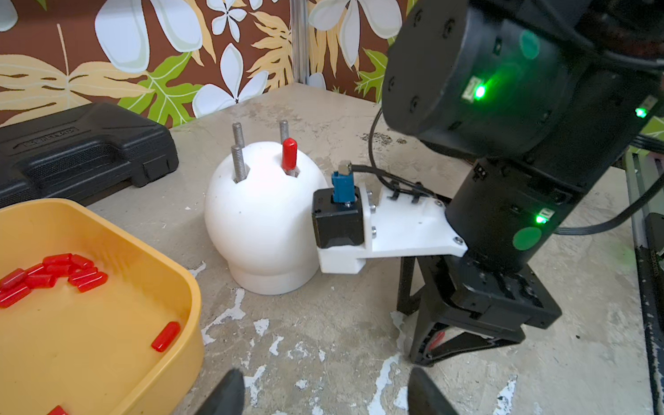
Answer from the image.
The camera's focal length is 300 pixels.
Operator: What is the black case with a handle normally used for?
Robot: It is normally used for storing and carrying tools or equipment.
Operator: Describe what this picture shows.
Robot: A black robot arm with green lights stands on a worn tabletop beside a round white object with metal pegs, a yellow bin holding small red pieces, and a black case.
Operator: From the camera, how far is the dome @ (261, 218)? Tell me briefly.
Robot: Depth: 9.4 in.
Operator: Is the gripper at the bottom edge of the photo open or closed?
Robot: The gripper is open, with a gap between its two dark fingers.
Operator: Straight-line distance, the dome @ (261, 218) to the spot at pixel (19, 98)? Answer in a sentence.
Robot: I get 17.8 in.
